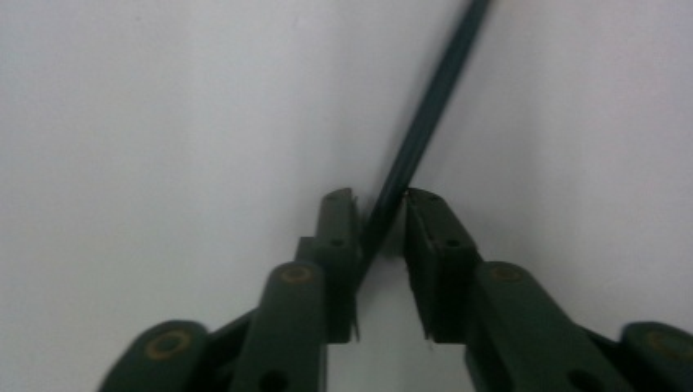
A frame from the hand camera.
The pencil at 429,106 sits 10 centimeters from the camera.
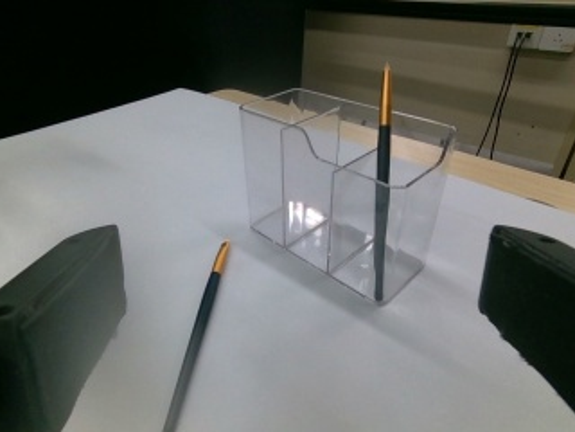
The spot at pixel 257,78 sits 129 centimeters from the camera.
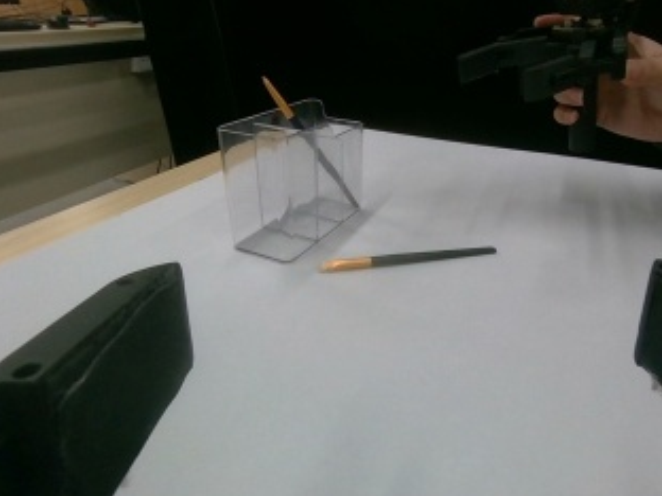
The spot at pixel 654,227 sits 41 centimeters from the camera.
